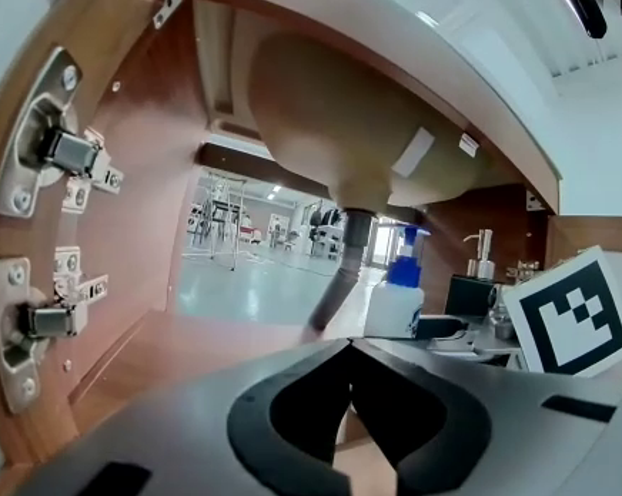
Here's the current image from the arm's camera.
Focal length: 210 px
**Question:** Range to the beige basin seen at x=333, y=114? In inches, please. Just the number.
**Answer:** 7.6

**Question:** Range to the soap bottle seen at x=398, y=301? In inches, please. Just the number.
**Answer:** 6.4

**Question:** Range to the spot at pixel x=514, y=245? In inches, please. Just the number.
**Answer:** 11.4

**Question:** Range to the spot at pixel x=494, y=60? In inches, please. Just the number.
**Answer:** 4.9

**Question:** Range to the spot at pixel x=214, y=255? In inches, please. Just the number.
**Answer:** 73.9

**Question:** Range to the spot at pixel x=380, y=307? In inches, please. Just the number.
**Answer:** 6.6

